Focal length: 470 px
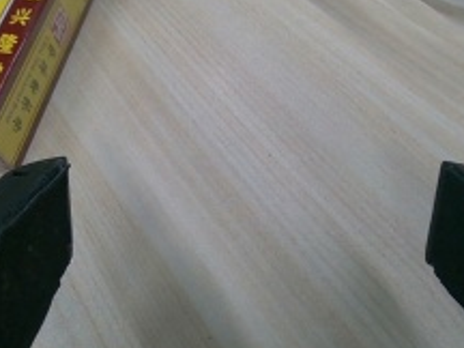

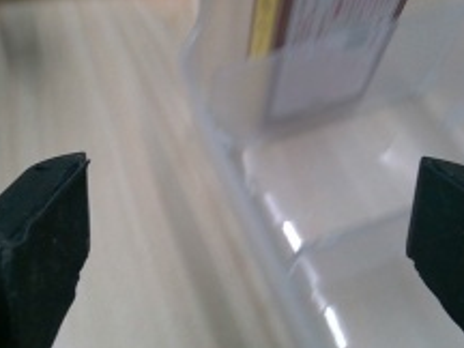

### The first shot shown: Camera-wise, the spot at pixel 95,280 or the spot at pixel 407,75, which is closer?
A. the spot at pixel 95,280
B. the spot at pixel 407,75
A. the spot at pixel 95,280

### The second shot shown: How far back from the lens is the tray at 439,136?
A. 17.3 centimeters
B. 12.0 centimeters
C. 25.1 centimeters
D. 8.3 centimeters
C. 25.1 centimeters

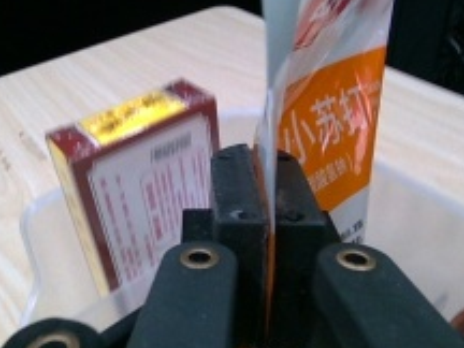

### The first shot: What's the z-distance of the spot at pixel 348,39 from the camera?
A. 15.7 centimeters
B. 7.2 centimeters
A. 15.7 centimeters

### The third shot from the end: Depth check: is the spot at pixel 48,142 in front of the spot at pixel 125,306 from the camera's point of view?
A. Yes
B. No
B. No

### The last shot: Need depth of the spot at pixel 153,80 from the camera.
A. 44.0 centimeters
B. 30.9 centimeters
A. 44.0 centimeters

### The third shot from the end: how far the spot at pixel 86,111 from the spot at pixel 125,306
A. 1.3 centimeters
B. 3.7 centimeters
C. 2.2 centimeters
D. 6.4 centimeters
D. 6.4 centimeters

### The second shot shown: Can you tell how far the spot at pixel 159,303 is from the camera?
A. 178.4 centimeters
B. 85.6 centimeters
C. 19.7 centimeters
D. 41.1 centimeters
C. 19.7 centimeters

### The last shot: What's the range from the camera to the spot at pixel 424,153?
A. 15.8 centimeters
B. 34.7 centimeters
B. 34.7 centimeters

